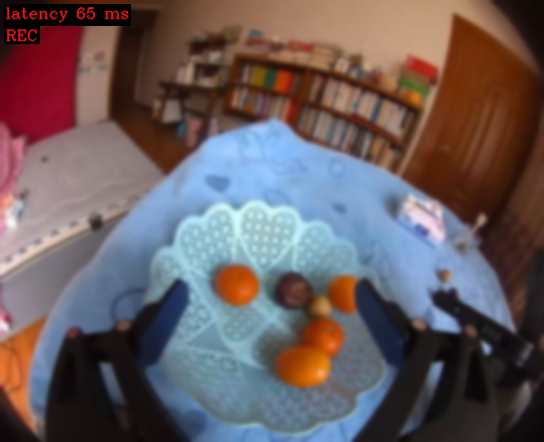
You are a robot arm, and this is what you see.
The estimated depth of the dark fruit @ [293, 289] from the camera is 19.4 cm.
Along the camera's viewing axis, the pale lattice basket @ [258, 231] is 23.1 cm out.
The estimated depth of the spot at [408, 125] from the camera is 98.5 cm.
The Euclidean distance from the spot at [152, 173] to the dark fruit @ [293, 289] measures 103.4 cm.
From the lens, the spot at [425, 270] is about 30.4 cm away.
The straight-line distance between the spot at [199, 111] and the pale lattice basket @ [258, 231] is 282.8 cm.
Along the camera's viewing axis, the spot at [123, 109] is 316.0 cm out.
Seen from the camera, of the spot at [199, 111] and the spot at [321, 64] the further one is the spot at [199, 111].
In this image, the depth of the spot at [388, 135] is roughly 105.0 cm.
